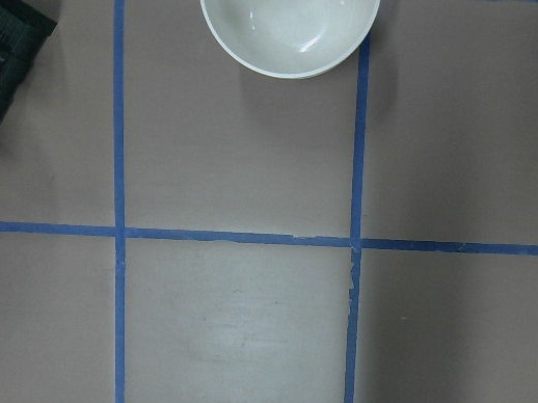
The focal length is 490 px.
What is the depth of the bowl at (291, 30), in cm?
42.7
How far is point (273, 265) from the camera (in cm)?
49.0
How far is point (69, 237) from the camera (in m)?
0.495
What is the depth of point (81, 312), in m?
0.505
